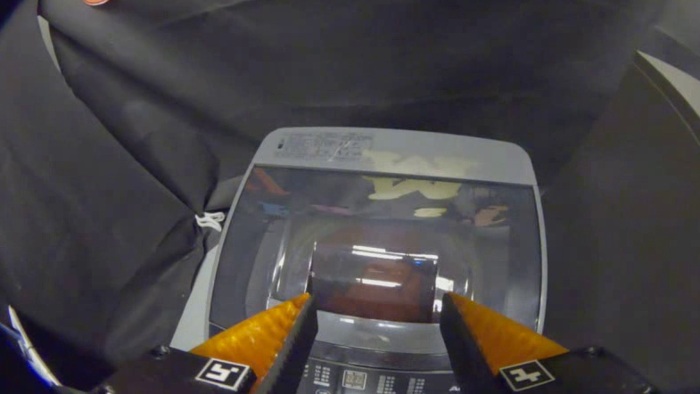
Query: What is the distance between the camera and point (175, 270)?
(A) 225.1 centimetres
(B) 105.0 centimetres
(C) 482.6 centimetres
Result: (B)
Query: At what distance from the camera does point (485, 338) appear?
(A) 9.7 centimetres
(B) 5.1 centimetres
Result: (A)
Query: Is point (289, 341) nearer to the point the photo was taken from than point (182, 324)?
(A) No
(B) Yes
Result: (B)
